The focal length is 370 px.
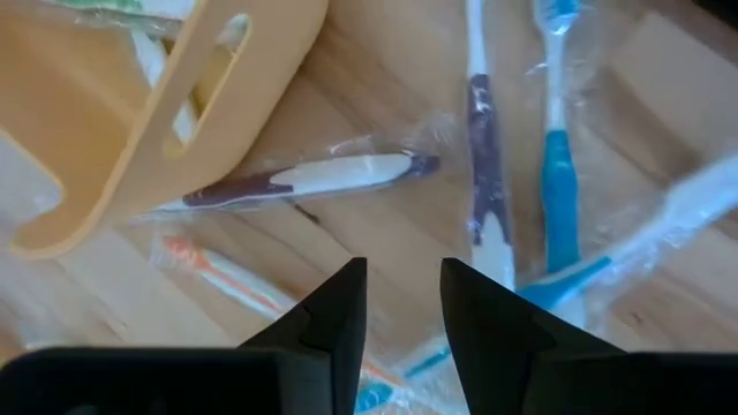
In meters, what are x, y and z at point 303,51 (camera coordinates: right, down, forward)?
(-0.026, -0.063, 0.148)

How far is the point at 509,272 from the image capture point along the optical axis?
148 millimetres

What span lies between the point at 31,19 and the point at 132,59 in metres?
0.062

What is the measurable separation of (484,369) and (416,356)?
9.7cm

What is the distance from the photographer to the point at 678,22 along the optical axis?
0.399 ft

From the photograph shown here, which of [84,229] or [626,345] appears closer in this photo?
[84,229]

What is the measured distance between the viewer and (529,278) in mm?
147

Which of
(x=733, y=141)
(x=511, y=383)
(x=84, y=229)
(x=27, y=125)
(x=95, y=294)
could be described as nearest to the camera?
(x=511, y=383)

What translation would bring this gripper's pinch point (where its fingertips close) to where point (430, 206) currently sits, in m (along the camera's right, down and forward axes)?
(0.015, -0.019, 0.044)

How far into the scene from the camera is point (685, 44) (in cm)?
12.2

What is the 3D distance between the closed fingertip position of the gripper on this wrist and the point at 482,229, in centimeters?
5.4

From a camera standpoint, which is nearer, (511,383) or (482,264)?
(511,383)

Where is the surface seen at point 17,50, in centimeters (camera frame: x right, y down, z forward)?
(-17.0, -7.7, 17.9)

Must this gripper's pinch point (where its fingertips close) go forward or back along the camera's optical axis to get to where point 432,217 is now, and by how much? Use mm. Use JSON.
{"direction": "forward", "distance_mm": 45}

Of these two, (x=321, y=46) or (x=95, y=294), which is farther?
(x=95, y=294)

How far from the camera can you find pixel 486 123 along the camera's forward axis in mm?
142

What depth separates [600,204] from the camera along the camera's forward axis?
13.6 centimetres

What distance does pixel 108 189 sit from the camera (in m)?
0.098

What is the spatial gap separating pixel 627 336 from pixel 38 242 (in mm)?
204

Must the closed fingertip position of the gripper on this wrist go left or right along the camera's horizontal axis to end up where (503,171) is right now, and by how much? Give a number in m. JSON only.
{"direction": "right", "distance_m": 0.041}

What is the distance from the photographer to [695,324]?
135mm

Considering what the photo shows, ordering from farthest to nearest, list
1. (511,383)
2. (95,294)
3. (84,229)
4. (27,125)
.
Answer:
(95,294), (27,125), (84,229), (511,383)

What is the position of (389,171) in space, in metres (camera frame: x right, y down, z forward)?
(0.008, -0.016, 0.155)

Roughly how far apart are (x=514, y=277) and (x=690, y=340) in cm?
6.5

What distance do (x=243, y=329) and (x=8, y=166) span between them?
17.1 centimetres

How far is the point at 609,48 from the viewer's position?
12.8 cm

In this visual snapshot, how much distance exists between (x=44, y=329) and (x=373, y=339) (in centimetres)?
21.1
